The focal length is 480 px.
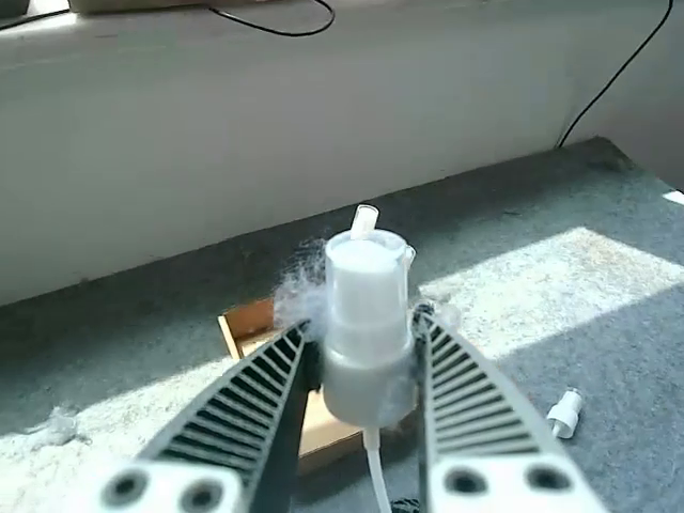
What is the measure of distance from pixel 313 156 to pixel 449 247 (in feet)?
0.619

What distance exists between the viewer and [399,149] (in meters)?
0.588

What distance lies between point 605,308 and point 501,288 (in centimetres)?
10.5

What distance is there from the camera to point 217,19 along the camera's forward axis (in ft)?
1.217

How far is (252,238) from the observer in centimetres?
56.5

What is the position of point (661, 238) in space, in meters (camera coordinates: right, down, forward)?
(0.385, -0.021, 0.582)

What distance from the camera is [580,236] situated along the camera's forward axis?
0.582 m

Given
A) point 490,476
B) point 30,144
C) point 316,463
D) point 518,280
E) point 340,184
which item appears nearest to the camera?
point 490,476

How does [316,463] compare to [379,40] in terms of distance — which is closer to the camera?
[316,463]

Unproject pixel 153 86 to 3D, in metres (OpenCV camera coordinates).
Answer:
(-0.161, -0.146, 0.414)

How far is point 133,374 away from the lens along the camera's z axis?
438 millimetres

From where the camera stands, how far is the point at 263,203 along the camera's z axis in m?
0.552

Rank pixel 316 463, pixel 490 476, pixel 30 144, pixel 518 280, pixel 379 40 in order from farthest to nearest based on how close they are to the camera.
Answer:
pixel 518 280 > pixel 379 40 > pixel 30 144 > pixel 316 463 > pixel 490 476

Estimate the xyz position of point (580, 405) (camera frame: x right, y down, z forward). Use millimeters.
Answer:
(206, 128, 416)

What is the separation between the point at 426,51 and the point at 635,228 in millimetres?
337

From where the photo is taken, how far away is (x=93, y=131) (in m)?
0.418

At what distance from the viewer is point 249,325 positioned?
460mm

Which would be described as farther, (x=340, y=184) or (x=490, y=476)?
(x=340, y=184)

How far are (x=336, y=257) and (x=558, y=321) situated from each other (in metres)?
0.444

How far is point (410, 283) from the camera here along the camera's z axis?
521 mm

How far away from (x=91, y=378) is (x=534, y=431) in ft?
1.446

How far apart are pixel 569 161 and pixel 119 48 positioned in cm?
59.4

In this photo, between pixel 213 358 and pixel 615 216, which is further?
pixel 615 216
